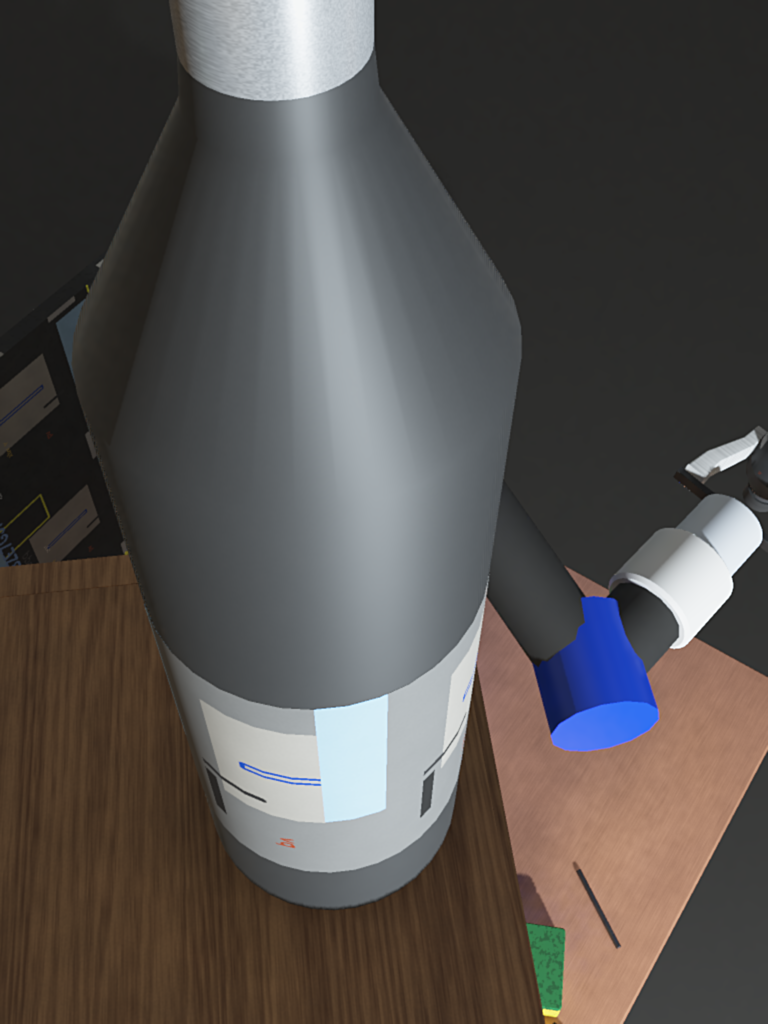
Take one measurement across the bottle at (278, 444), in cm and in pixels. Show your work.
Actual size ≈ 8.4 cm
Edges: (84, 416), (502, 478)
Apparent size = sqrt((502 - 84)^2 + (478 - 416)^2) = 423 px
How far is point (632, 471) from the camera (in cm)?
234.9
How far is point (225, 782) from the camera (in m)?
0.322
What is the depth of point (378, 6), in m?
3.329
